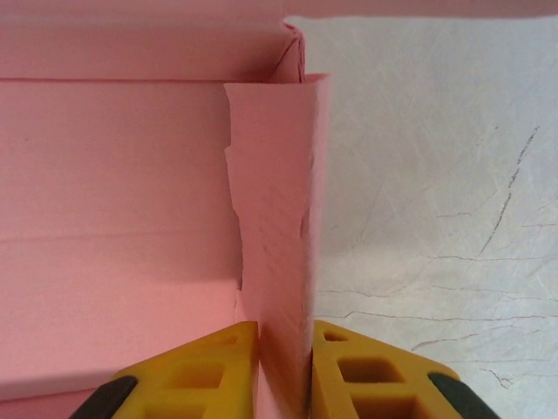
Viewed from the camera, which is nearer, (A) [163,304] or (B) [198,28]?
(B) [198,28]

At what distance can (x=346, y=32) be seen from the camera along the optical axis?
92mm

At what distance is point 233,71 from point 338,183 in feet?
0.148

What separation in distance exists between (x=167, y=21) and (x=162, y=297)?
7.8 centimetres

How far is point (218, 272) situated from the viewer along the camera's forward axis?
10.8 cm

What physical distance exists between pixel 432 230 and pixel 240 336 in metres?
0.076

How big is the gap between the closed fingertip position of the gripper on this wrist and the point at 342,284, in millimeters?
36

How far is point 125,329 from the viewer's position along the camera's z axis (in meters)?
0.111

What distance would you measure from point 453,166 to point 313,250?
70mm

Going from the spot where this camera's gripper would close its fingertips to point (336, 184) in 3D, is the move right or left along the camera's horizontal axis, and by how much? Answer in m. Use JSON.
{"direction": "right", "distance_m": 0.018}

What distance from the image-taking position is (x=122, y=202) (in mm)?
97

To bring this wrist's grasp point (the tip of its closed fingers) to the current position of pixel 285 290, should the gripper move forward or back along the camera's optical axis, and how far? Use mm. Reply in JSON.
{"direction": "back", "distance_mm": 18}

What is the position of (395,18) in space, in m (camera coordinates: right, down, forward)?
(0.033, -0.052, 0.092)

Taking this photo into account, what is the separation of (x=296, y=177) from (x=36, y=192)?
74 mm

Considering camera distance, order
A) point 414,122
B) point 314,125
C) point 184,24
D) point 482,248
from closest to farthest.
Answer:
point 314,125
point 184,24
point 414,122
point 482,248

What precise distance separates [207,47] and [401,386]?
85mm

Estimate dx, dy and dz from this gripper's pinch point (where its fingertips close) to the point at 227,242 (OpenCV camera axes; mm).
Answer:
(-16, -25, 12)

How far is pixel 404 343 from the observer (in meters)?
0.134

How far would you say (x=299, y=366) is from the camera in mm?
73

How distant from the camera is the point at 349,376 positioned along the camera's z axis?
72 millimetres

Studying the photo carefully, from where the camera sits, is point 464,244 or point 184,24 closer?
point 184,24

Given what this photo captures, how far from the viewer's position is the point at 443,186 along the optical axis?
113 mm

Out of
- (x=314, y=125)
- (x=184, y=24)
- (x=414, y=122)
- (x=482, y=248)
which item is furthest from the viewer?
(x=482, y=248)

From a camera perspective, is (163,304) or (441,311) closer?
(163,304)

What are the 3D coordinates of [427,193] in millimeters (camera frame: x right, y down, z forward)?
(50, -6, 112)

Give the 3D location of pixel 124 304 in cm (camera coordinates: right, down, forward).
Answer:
(-4.8, 2.9, 10.7)

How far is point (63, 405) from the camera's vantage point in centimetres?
11.2
